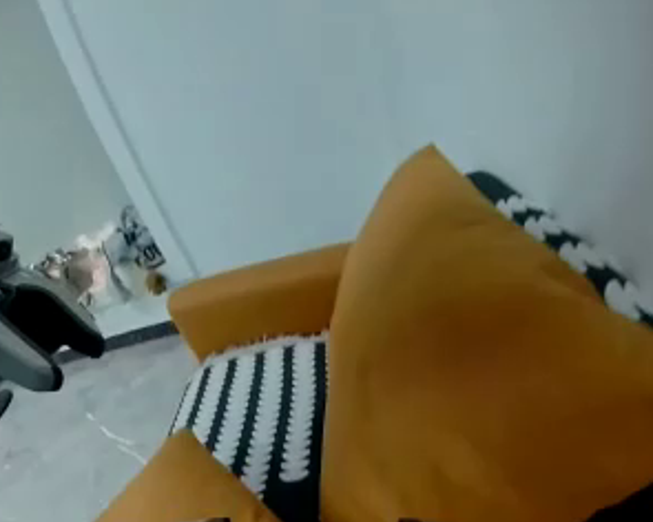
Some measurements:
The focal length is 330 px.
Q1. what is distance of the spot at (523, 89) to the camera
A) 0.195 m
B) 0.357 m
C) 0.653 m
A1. B)

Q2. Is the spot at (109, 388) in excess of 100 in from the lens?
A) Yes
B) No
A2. B)

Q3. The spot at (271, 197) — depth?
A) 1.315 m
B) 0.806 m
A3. A)

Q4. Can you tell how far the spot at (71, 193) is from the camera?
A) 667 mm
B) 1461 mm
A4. B)

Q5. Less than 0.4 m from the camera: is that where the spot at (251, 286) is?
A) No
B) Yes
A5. A)

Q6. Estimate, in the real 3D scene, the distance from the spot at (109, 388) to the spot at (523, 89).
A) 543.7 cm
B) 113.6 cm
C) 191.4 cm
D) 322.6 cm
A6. C)

